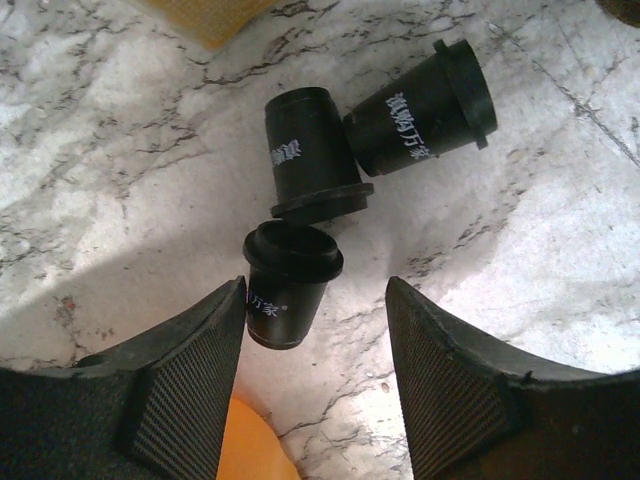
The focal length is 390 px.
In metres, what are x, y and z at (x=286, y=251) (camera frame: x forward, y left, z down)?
(0.130, 0.012, 0.003)

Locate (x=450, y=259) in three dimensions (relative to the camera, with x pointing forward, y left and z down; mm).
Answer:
(155, -51, 7)

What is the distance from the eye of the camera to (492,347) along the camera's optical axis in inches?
3.23

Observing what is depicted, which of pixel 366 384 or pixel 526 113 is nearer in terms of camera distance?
pixel 526 113

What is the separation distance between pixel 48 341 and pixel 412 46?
21.0 centimetres

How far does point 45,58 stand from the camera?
0.522 feet

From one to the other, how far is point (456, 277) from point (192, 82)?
13.0 centimetres

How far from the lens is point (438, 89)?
114 millimetres

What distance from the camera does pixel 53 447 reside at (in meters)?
0.049

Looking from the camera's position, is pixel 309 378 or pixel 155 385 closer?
pixel 155 385

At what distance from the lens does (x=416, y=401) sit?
0.330 ft

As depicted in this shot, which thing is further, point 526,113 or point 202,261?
point 202,261

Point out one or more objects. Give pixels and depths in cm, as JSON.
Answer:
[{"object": "black capsule", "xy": [288, 285], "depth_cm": 13.1}]

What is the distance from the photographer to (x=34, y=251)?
0.180m

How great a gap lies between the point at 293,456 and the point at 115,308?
10.9 cm

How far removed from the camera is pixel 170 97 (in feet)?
0.510

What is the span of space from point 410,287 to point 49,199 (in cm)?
16.0

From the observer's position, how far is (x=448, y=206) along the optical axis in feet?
0.494
